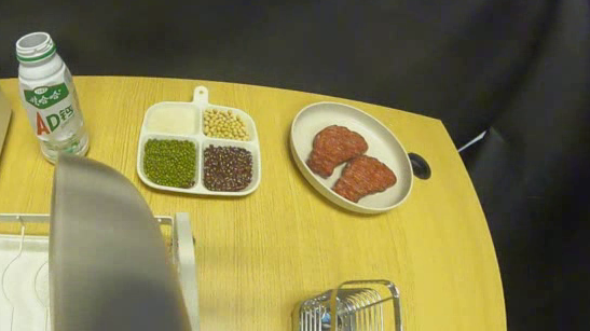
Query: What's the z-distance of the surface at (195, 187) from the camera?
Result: 417 mm
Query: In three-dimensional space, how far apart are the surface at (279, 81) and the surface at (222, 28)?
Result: 185 mm
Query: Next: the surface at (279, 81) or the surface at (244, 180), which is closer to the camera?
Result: the surface at (244, 180)
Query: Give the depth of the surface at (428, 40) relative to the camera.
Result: 696 mm
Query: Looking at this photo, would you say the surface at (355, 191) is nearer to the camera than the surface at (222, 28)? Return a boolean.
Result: true
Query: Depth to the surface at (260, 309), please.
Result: 360 mm
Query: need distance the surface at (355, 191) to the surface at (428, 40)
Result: 466 mm
